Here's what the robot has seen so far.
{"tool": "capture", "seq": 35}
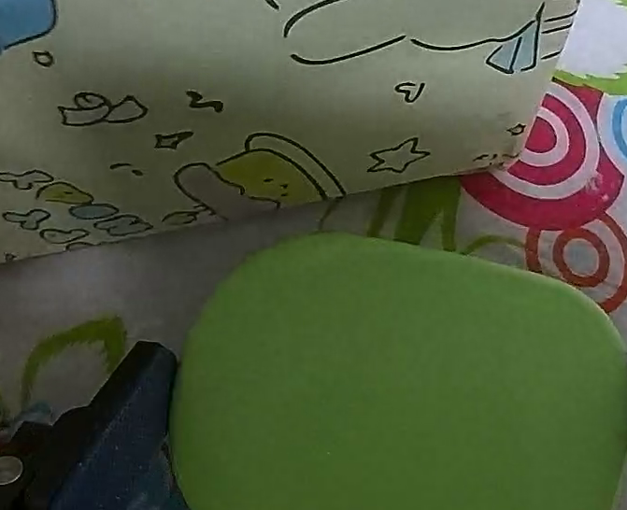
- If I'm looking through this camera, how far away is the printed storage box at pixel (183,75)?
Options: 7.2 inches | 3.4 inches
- 3.4 inches
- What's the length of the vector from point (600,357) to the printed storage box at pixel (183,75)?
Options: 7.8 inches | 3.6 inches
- 3.6 inches
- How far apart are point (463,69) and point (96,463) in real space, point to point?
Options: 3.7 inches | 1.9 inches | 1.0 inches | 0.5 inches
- 3.7 inches
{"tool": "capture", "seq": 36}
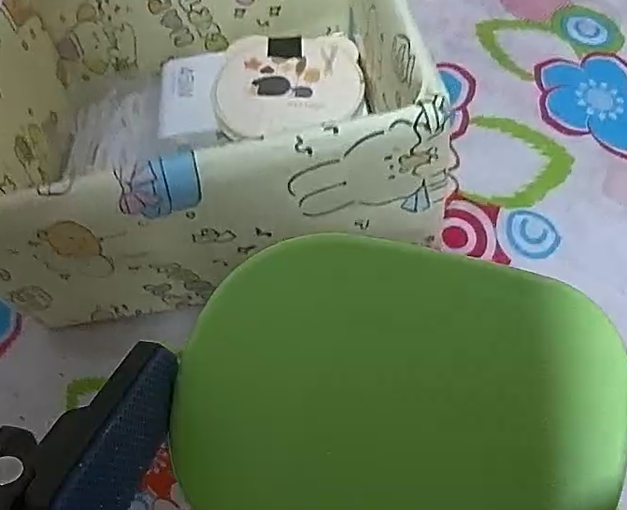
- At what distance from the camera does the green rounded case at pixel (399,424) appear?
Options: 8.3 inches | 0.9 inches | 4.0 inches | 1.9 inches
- 4.0 inches
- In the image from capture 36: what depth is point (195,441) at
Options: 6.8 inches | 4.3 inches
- 4.3 inches
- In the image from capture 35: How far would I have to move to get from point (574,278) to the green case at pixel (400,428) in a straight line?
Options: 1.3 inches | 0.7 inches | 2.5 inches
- 2.5 inches
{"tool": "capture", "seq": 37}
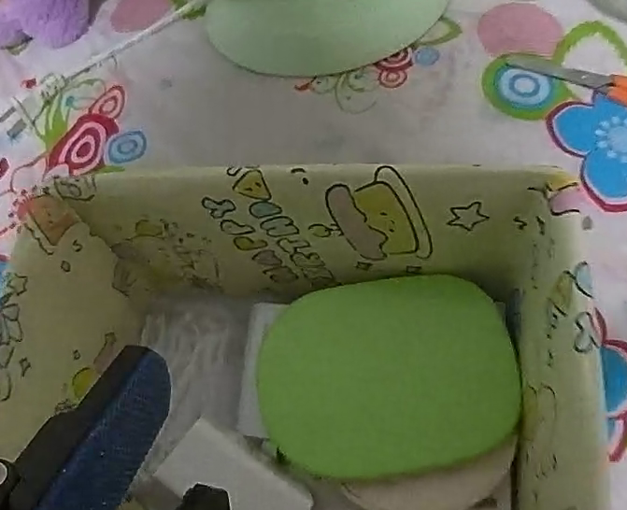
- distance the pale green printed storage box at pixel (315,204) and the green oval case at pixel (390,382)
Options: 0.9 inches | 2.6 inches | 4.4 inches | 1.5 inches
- 2.6 inches
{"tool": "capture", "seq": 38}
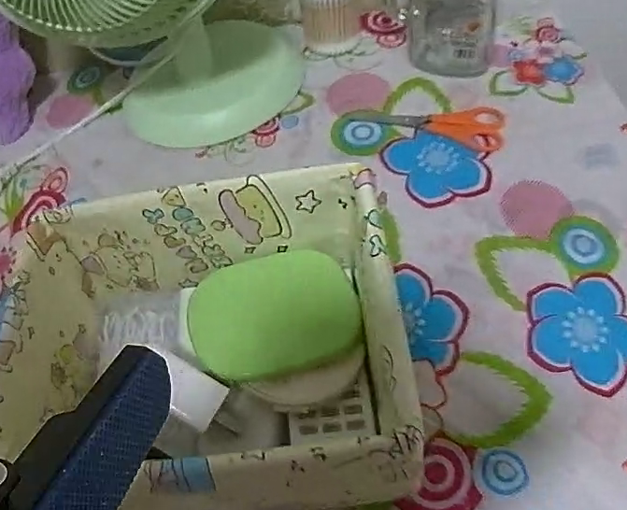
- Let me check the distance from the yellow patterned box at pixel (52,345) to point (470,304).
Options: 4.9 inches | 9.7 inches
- 9.7 inches
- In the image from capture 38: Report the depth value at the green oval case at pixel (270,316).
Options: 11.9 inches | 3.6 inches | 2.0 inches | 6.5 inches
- 11.9 inches
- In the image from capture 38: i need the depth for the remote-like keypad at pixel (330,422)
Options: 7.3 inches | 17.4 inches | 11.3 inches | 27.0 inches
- 11.3 inches
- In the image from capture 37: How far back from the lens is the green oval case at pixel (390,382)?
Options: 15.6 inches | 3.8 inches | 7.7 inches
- 7.7 inches
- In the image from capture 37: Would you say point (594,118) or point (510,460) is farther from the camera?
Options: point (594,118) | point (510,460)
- point (594,118)
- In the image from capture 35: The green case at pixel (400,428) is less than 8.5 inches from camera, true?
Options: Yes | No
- Yes
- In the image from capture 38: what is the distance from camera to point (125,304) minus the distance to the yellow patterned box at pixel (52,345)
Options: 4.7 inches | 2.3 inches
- 2.3 inches
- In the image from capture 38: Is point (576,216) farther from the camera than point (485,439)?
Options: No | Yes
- Yes
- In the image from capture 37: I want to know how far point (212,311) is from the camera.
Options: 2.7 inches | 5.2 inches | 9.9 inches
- 9.9 inches
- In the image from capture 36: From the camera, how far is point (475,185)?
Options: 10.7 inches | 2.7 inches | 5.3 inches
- 10.7 inches
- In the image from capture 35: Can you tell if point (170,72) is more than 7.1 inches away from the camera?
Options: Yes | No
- No
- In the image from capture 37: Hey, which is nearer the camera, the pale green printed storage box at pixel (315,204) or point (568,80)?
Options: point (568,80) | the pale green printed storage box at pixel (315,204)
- the pale green printed storage box at pixel (315,204)
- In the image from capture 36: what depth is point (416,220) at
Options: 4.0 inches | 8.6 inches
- 8.6 inches
